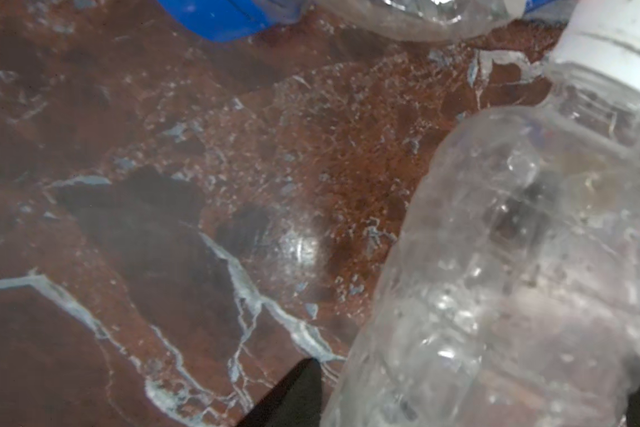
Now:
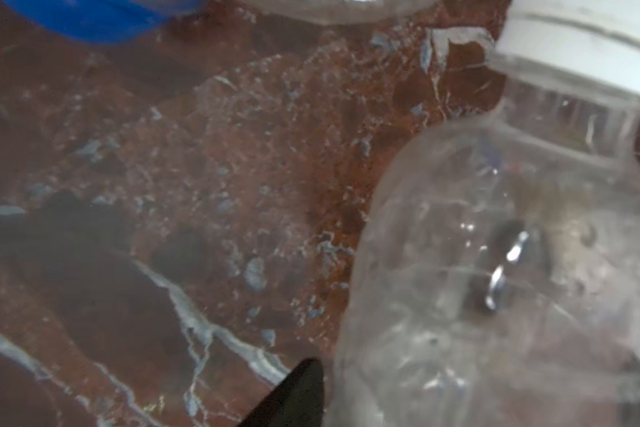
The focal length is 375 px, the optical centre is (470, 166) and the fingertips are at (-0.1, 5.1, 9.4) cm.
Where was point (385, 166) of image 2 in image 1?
[430, 164]
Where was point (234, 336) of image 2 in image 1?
[280, 308]
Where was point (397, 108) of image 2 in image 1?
[444, 114]
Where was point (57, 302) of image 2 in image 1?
[125, 267]
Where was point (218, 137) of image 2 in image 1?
[289, 128]
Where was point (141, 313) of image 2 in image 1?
[200, 281]
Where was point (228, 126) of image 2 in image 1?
[299, 119]
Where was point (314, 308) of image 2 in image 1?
[355, 286]
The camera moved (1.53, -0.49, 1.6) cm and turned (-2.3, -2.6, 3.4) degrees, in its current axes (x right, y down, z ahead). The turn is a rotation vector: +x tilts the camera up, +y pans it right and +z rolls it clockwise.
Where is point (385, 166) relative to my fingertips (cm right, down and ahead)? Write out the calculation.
Match in image 1: (430, 164)
Lens distortion: small
Corrected for the turn = (430, 164) rotated by (2.3, 2.6, -3.4) degrees = (447, 151)
Shift in x = 447 − 385 = 62 px
Pixels from centre = 447 − 470 = -23 px
Depth = (focal length × move right − pixels from centre × move ahead) / shift = (375 × 1.53 − (-23) × 1.6) / 62 = (573.75 − (-36.8)) / 62 = 610.55 / 62 = 9.8 cm
Right of the camera = (x − centre x) × depth / focal length = (385 − 470) × 9.8 / 375 = -2.2 cm
Down from the camera = (y − centre y) × depth / focal length = (166 − 166) × 9.8 / 375 = 0.0 cm
From the fingertips = (right, down, depth) − fingertips = (-2.2, 0.0, 9.8) − (-0.1, 5.1, 9.4) = (-2.1, -5.1, 0.4) cm
Between the fingers? no
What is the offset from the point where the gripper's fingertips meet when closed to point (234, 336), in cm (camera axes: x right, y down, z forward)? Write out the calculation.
Match in image 1: (280, 308)
Lens distortion: small
Corrected for the turn = (280, 308) rotated by (2.3, 2.6, -3.4) degrees = (311, 298)
Shift in x = 311 − 234 = 77 px
Pixels from centre = 311 − 470 = -159 px
Depth = (focal length × move right − pixels from centre × move ahead) / shift = (375 × 1.53 − (-159) × 1.6) / 77 = (573.75 − (-254.4)) / 77 = 828.15 / 77 = 10.8 cm
Right of the camera ≈ -6.8 cm
Down from the camera ≈ 4.6 cm
From the fingertips = (right, down, depth) − fingertips = (-6.8, 4.6, 10.8) − (-0.1, 5.1, 9.4) = (-6.7, -0.5, 1.4) cm
Between the fingers? no
